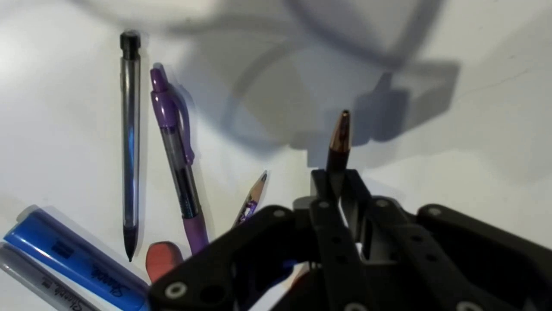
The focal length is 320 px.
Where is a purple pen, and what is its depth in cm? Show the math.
Pixel: (175, 159)
Edge pixels: (167, 160), (193, 154)
Apparent span = sqrt((193 - 167)^2 + (160 - 154)^2) = 27 px
Actual span: about 1.4 cm
Distance from the camera = focal length * actual span / apparent span = 320 * 1.4 / 27 = 16.6 cm
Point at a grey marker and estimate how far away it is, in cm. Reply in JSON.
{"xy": [38, 276], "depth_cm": 20.6}
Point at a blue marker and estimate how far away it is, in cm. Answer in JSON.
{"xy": [77, 258], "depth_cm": 19.5}
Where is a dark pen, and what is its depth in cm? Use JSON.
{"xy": [340, 147], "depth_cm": 15.5}
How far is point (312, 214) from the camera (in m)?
0.12
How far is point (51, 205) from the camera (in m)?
0.19
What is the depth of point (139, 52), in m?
0.16
